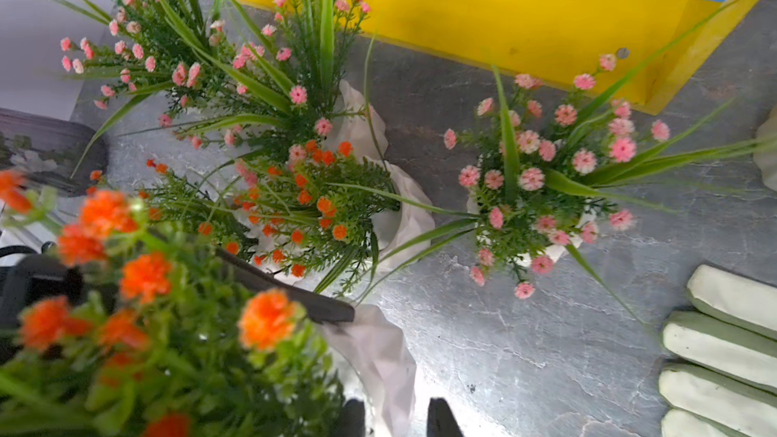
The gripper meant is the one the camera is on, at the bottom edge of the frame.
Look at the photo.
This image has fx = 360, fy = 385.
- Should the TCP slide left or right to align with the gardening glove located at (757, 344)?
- Confirmed: right.
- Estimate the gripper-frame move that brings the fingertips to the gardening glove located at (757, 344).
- The gripper should go 10.0 in to the right, 3.8 in down and 5.0 in forward.
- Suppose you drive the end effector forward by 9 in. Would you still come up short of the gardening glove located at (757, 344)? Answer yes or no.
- no
